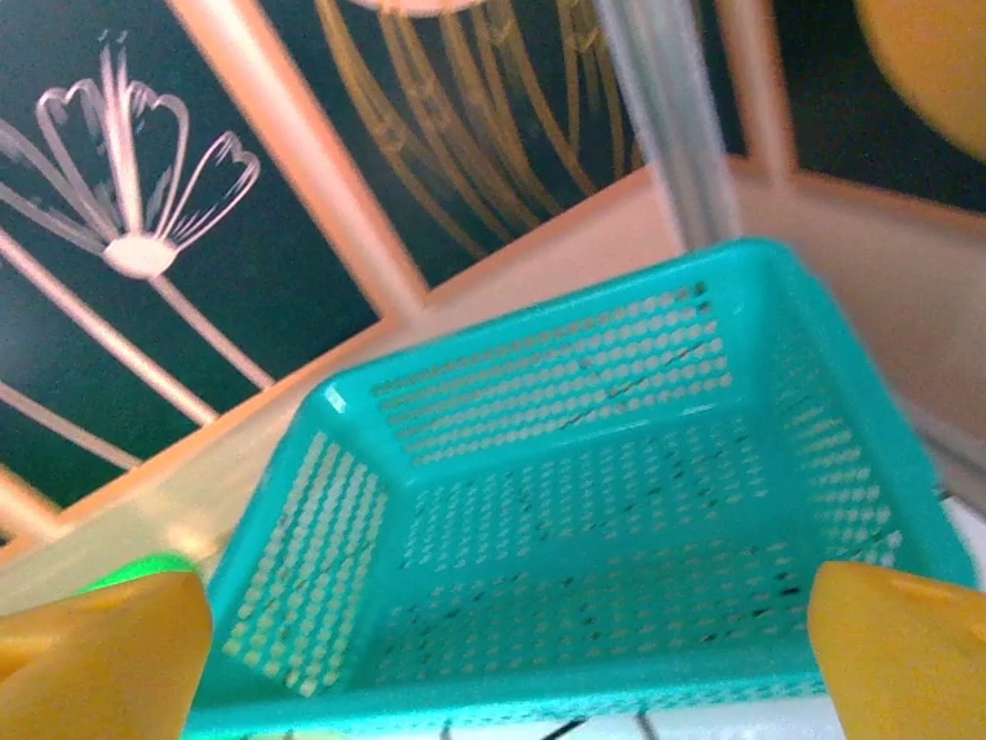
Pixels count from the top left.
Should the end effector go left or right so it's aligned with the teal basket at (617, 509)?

For the teal basket at (617, 509), it's right.

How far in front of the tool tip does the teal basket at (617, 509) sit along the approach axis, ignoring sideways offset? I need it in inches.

Something like 9.5 inches.

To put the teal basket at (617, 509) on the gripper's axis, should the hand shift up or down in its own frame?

The gripper should go down.

